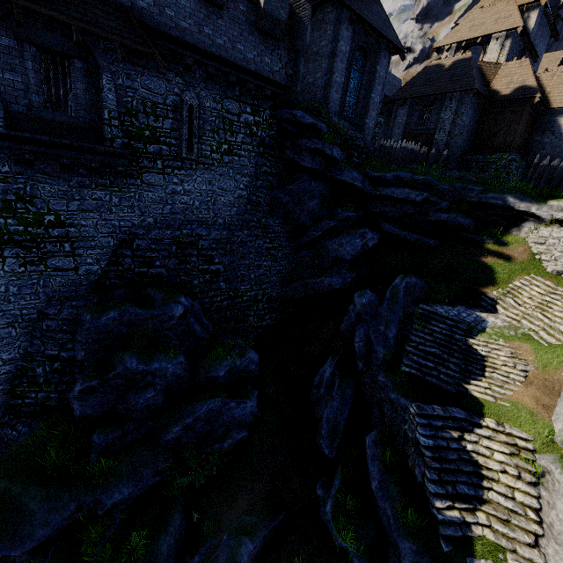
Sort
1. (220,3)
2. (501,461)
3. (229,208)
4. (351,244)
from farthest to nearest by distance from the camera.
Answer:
(351,244)
(229,208)
(220,3)
(501,461)

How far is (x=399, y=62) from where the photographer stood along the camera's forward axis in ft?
236

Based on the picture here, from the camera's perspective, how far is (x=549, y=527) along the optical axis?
8281 millimetres

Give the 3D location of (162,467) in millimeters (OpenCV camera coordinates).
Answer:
(-4661, 7275, 11008)

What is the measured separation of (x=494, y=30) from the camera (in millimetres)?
23406

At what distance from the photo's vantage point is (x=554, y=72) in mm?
22234

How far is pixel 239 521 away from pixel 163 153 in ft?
50.5

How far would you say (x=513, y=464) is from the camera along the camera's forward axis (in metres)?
9.45

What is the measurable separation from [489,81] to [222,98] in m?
22.5

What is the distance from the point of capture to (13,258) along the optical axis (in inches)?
405

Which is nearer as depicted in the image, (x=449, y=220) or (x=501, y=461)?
(x=501, y=461)

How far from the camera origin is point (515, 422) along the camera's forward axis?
10273 millimetres

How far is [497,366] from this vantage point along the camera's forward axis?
38.9 feet

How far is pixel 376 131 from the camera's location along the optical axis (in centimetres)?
3862

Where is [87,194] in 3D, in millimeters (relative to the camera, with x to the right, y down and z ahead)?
(-7596, -3393, 11023)

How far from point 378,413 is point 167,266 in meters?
11.9

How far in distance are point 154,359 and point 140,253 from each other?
4.82 metres

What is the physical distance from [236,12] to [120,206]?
30.9 ft

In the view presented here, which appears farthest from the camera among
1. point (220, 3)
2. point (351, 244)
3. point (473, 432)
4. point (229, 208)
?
point (351, 244)

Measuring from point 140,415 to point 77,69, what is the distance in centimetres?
1296

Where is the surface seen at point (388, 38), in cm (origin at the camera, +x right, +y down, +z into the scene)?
(651, -1481, 1714)

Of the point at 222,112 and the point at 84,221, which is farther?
the point at 222,112

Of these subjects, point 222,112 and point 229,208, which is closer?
point 222,112
